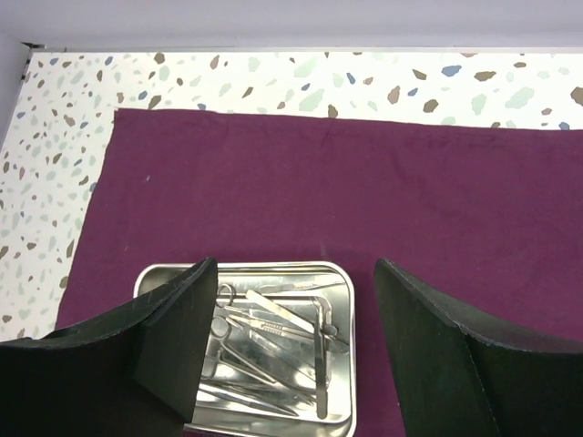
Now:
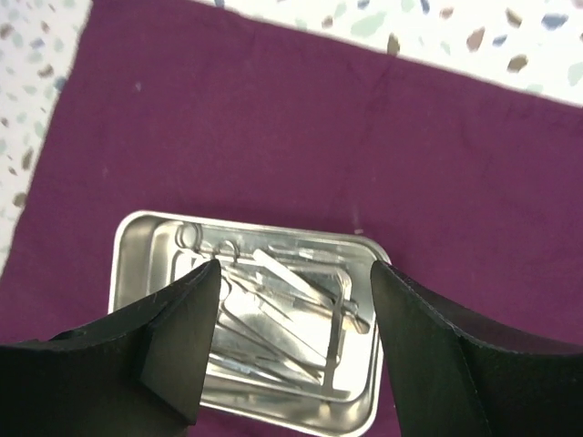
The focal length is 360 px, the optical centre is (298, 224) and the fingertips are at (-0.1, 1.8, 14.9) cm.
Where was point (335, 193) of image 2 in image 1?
[305, 233]
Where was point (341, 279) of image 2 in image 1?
[321, 306]
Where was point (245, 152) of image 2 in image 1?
[230, 213]
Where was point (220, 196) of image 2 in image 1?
[216, 249]
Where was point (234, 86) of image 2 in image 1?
[217, 165]
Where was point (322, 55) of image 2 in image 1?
[279, 129]
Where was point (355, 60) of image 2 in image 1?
[304, 127]
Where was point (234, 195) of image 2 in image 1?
[226, 247]
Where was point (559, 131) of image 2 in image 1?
[476, 150]
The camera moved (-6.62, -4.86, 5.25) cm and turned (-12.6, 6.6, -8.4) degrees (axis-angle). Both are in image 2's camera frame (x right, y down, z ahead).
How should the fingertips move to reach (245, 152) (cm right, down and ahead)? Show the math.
Match in image 1: (230, 213)
Lens distortion: small
Corrected for the turn = (230, 213) rotated by (12.6, -6.6, 8.4) degrees = (191, 117)
Disparity in x = 191 - 245 = -54 px
Pixels from centre = 191 - 298 = -107 px
Depth = (focal length * move right - pixels from centre * move ahead) / disparity = (360 * (-6.62) - (-107) * 5.25) / (-54) = (-2383.2 - (-561.75)) / (-54) = -1821.45 / (-54) = 33.7 cm
Right of the camera = (x - centre x) * depth / focal length = (245 - 298) * 33.7 / 360 = -5.0 cm
Down from the camera = (y - centre y) * depth / focal length = (152 - 224) * 33.7 / 360 = -6.7 cm
Offset = (right, down, depth) - fingertips = (-5.0, -6.7, 33.7) - (-0.1, 1.8, 14.9) = (-4.9, -8.5, 18.8) cm
Would the fingertips close on that exact spot? no
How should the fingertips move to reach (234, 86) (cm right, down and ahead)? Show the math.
Match in image 1: (217, 165)
Lens distortion: small
Corrected for the turn = (217, 165) rotated by (12.6, -6.6, 8.4) degrees = (182, 60)
Disparity in x = 182 - 234 = -52 px
Pixels from centre = 182 - 298 = -116 px
Depth = (focal length * move right - pixels from centre * move ahead) / disparity = (360 * (-6.62) - (-116) * 5.25) / (-52) = (-2383.2 - (-609)) / (-52) = -1774.2 / (-52) = 34.1 cm
Right of the camera = (x - centre x) * depth / focal length = (234 - 298) * 34.1 / 360 = -6.1 cm
Down from the camera = (y - centre y) * depth / focal length = (86 - 224) * 34.1 / 360 = -13.1 cm
Offset = (right, down, depth) - fingertips = (-6.1, -13.1, 34.1) - (-0.1, 1.8, 14.9) = (-6.0, -14.9, 19.2) cm
Would the fingertips close on that exact spot? no
